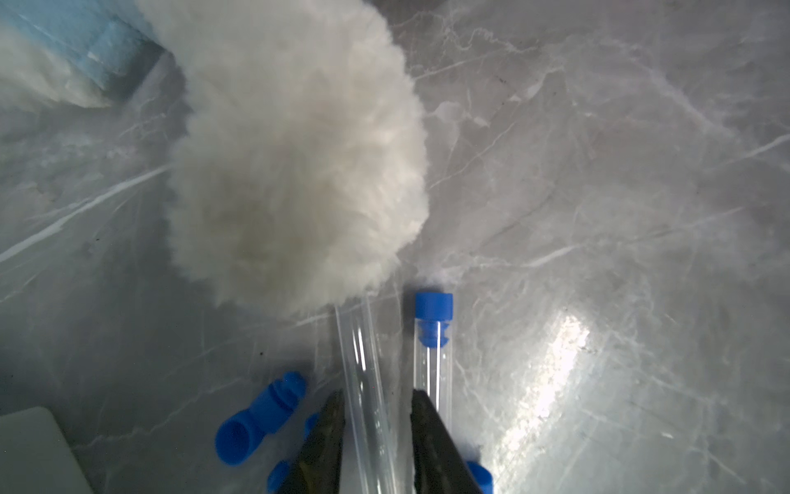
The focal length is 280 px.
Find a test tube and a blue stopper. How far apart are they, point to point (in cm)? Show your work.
Test tube: at (432, 304), depth ≈ 11.2 cm
Blue stopper: at (242, 431), depth ≈ 10.7 cm
Gap across the image ≈ 8.7 cm
Depth gap = 11.2 - 10.7 = 0.5 cm
Total distance = √(gap across the image² + depth gap²) = √(8.7² + 0.5²) = 8.7 cm
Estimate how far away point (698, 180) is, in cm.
11.7
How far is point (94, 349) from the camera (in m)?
0.135
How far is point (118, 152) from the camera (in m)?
0.149
